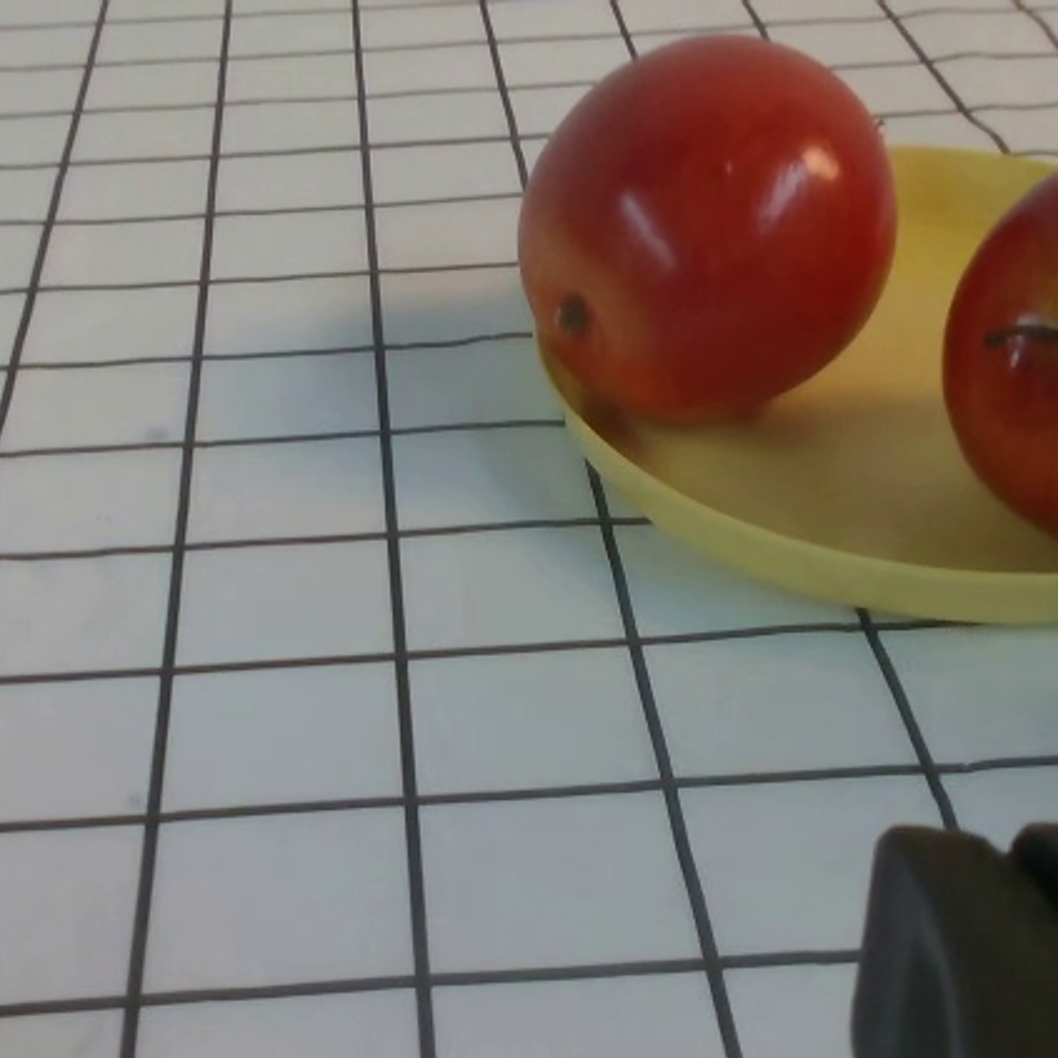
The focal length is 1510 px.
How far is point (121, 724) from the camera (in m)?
0.299
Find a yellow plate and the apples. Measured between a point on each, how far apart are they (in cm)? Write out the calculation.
Yellow plate: at (816, 488), depth: about 33.9 cm
Apples: at (709, 221), depth: about 30.7 cm
Offset in the image plane: about 6.0 cm
Depth offset = 33.9 - 30.7 = 3.2 cm
Total distance = sqrt(offset in the image plane^2 + depth offset^2) = sqrt(6.0^2 + 3.2^2) = 6.8 cm
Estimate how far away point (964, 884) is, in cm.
10.1
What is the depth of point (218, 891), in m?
0.267
